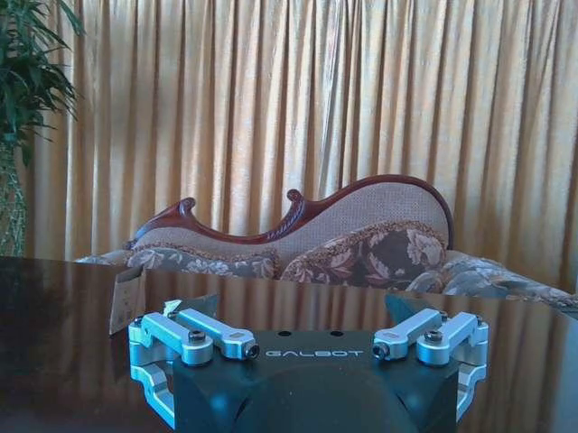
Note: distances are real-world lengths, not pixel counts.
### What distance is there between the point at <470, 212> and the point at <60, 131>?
2.796 meters

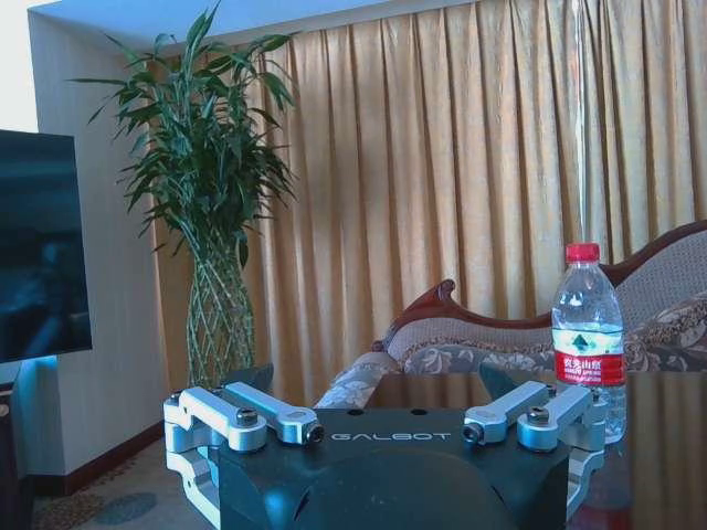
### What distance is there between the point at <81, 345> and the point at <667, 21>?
3.147 meters

